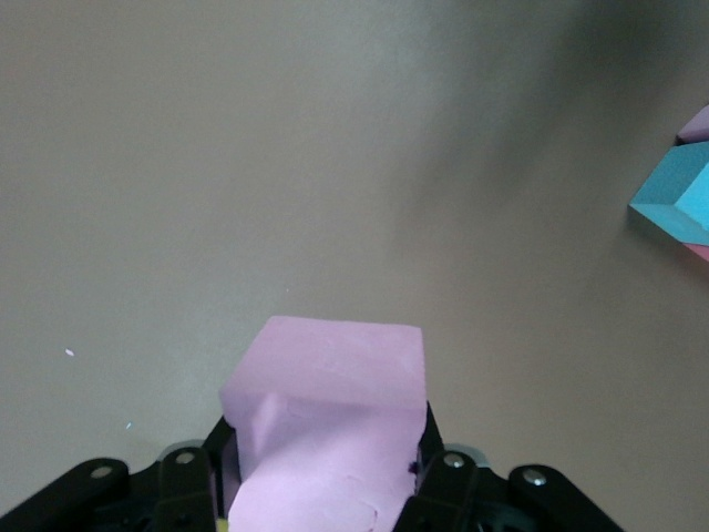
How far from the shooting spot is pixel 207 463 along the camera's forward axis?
0.371 feet

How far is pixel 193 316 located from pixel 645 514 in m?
0.49

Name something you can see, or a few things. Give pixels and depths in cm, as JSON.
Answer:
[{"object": "pink cube", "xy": [332, 427], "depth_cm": 12.4}]

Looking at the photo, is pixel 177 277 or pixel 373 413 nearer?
pixel 373 413

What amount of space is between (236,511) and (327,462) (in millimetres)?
37

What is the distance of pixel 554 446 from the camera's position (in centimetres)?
42.1

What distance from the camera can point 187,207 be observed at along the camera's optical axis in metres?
0.39

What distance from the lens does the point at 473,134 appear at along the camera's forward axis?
369mm

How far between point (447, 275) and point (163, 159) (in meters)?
0.27

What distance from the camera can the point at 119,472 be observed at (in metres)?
0.11

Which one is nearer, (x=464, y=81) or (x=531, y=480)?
(x=531, y=480)

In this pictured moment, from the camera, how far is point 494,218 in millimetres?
381

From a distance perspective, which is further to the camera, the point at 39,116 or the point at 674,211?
the point at 39,116

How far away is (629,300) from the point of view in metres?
0.39

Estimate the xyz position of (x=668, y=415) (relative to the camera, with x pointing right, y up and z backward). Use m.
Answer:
(0.301, -0.140, -0.412)

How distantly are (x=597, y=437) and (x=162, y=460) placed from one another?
43.4cm

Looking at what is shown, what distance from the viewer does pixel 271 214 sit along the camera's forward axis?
0.39 metres

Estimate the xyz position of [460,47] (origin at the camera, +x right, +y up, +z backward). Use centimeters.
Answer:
(8.5, 18.7, -35.6)
